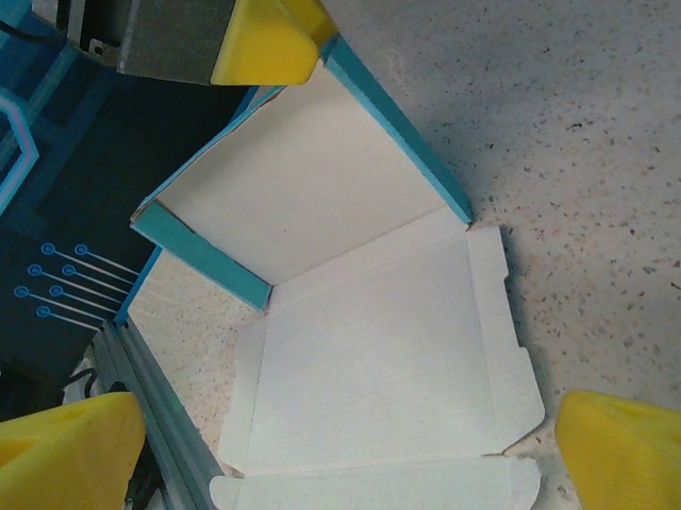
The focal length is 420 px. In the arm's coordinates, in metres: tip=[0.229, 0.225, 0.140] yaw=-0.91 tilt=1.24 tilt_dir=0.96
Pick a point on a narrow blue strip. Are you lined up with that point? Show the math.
Narrow blue strip: at (346, 66)
Spot straight below the gripper: (555, 489)
Error right in the image ≈ -0.001 m
Error up in the image ≈ 0.164 m
Image right, in the arm's axes = (cos(yaw), sin(yaw)) = (cos(-0.91), sin(-0.91)) = (0.614, -0.790)
Image up, in the arm's axes = (-sin(yaw), cos(yaw)) = (0.790, 0.614)
Move = error right · image right + error up · image up = -0.001 · (0.614, -0.790) + 0.164 · (0.790, 0.614) = (0.129, 0.101) m
Goal = tip + move = (0.229, 0.225) + (0.129, 0.101) = (0.358, 0.326) m
Length of the move = √(0.129² + 0.101²) = 0.164 m
Lined up (within 0.02 m)? 0.164 ≥ 0.02, so no
